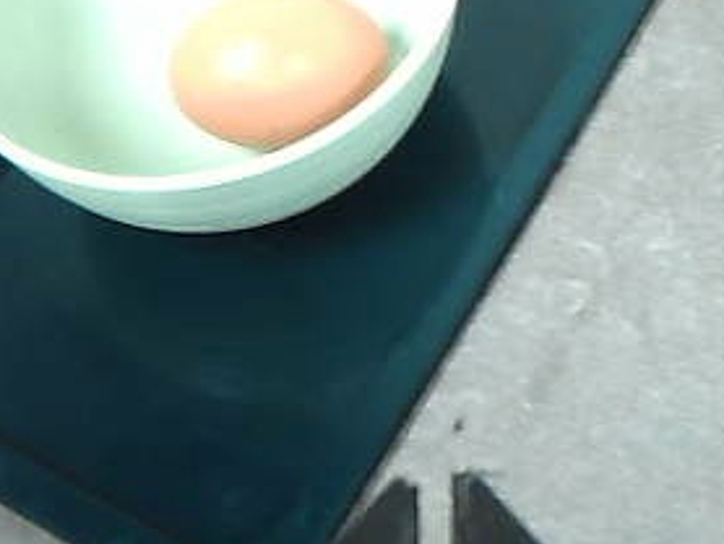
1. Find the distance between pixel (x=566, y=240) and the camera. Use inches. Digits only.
12.3
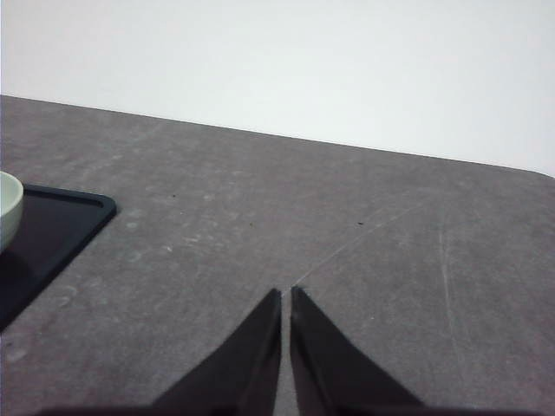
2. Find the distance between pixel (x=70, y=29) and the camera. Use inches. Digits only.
26.3
